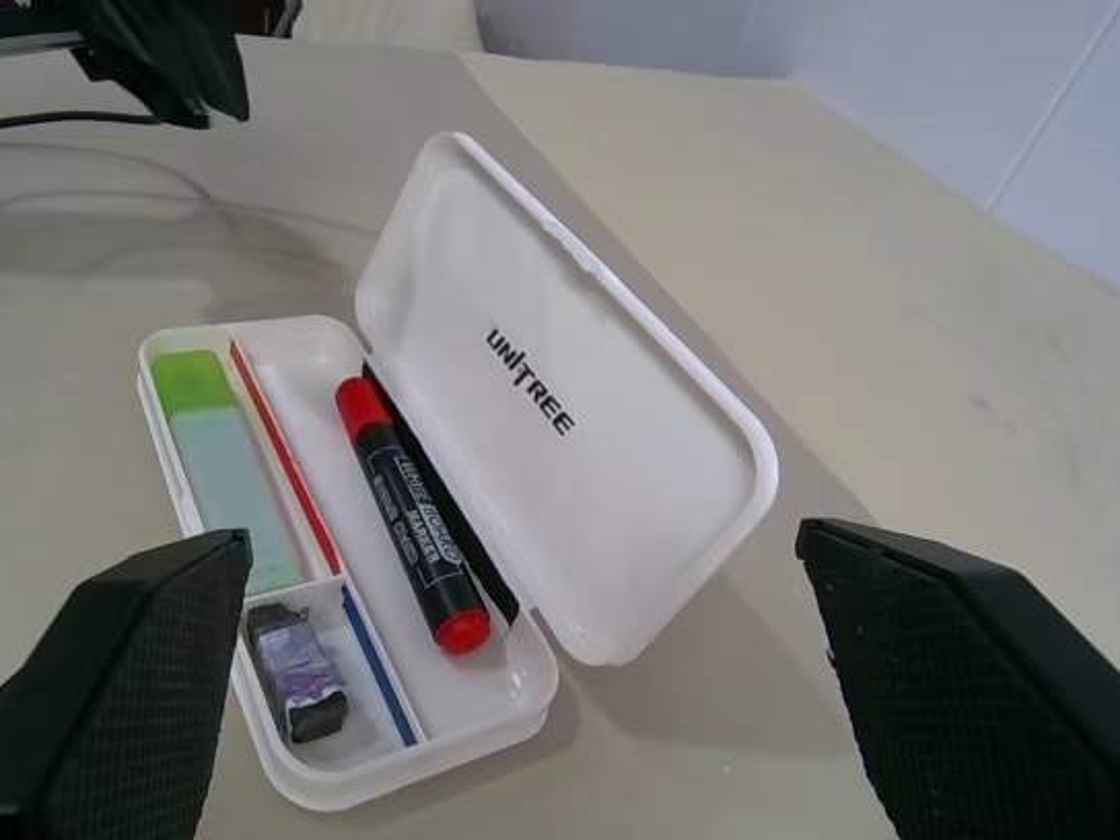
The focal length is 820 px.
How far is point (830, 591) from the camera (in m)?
0.096
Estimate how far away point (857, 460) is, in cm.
39.9
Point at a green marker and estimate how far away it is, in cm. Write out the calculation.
Pixel: (229, 478)
Opposite edges: (190, 482), (258, 458)
Span in the image = sqrt((258 - 190)**2 + (482 - 458)**2) = 72 px
True span ~ 2.5 cm
Distance = focal length * true span / span in the image = 820 * 2.5 / 72 = 28.5 cm
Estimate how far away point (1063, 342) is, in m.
0.544
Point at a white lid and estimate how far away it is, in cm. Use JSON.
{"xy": [604, 464], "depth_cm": 25.2}
